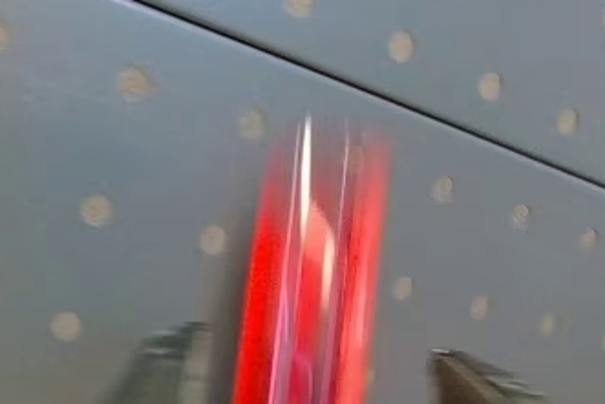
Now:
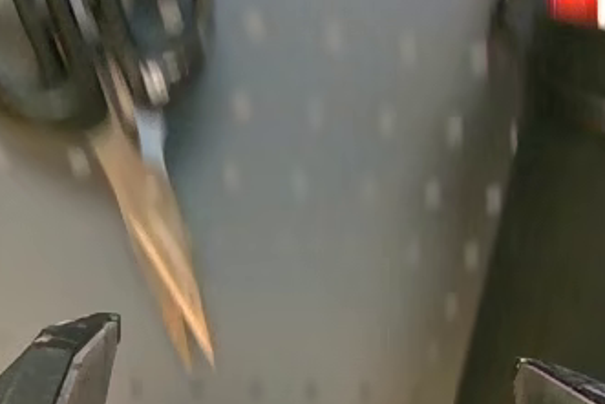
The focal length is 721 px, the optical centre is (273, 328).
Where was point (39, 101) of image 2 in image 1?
out of view
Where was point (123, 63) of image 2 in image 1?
out of view
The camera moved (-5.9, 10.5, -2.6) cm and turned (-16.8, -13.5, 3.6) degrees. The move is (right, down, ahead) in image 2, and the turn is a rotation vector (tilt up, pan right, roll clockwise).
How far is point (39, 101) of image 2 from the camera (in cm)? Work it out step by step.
Same point in image 1: out of view, so can't triangulate
Estimated depth ≈ 17.2 cm
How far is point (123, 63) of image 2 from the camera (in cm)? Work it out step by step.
Same point in image 1: out of view, so can't triangulate
Estimated depth ≈ 17.3 cm
